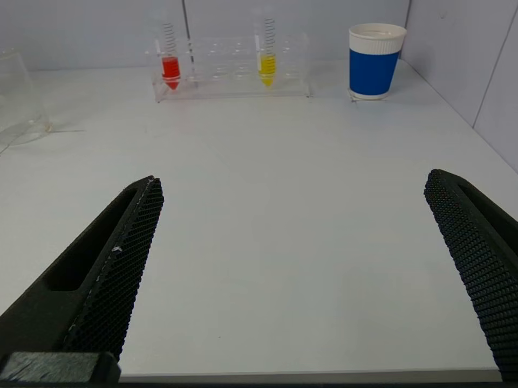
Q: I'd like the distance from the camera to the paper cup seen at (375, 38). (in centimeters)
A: roughly 45 cm
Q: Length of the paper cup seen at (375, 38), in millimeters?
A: roughly 109 mm
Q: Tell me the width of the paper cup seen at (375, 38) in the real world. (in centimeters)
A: roughly 6 cm
